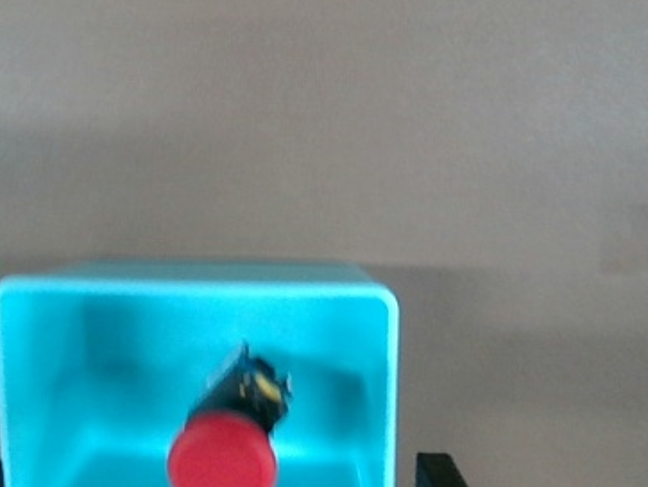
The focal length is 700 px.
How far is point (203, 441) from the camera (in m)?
0.237
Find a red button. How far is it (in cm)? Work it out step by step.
Position in the image: (222, 461)
Edges: (169, 467), (276, 467)
Apparent span = 276 − 169 = 107 px
Real span ≈ 3.7 cm
Distance from the camera = focal length × real span ÷ apparent span = 700 × 3.7 ÷ 107 = 24.2 cm
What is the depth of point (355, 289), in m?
0.237
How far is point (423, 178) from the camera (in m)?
0.296
